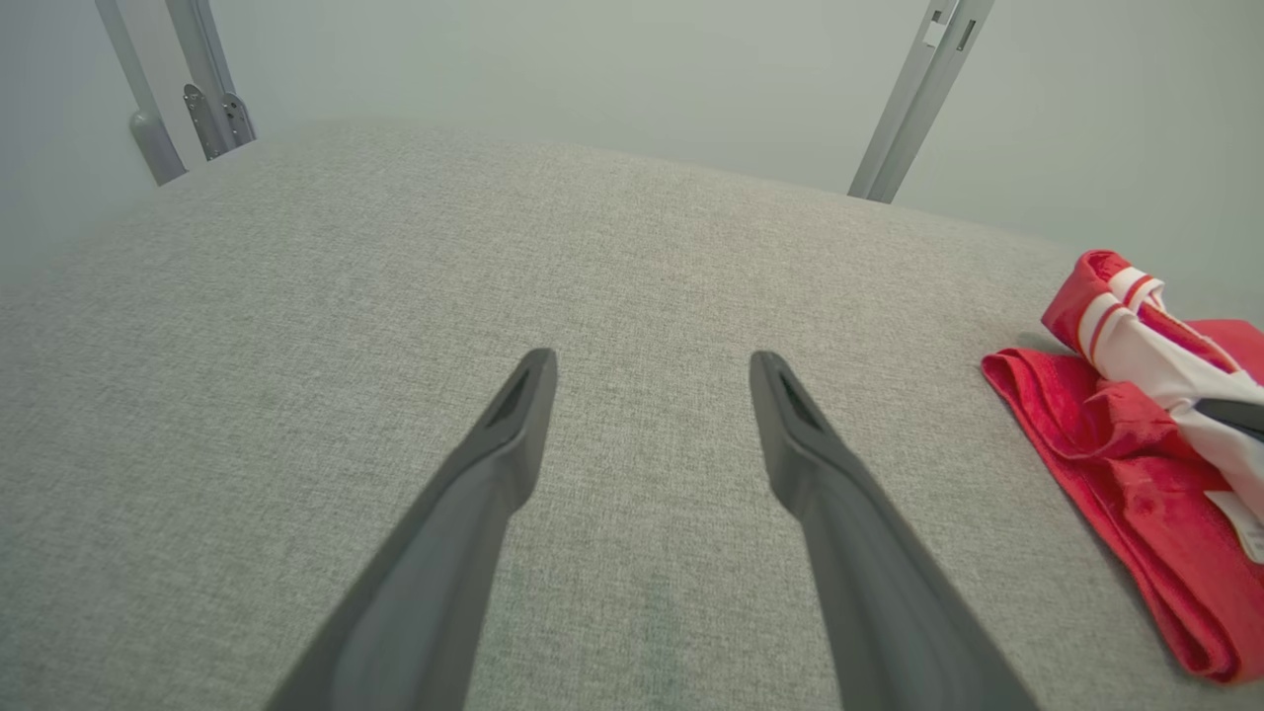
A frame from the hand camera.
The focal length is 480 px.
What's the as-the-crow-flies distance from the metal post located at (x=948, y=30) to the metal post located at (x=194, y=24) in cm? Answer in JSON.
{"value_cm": 104.8}
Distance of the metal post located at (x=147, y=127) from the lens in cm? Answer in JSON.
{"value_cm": 63.2}
